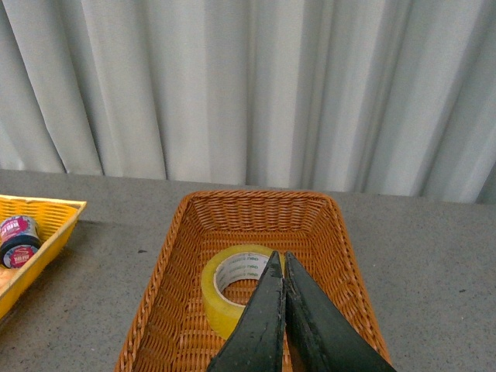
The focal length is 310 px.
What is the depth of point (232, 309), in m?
0.32
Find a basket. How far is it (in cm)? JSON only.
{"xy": [171, 337], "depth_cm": 34.3}
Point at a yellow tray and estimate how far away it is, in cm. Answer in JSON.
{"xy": [56, 216], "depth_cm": 49.0}
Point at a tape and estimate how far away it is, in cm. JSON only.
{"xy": [238, 263], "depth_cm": 39.8}
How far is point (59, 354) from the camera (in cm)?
34.7
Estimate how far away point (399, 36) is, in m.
0.51
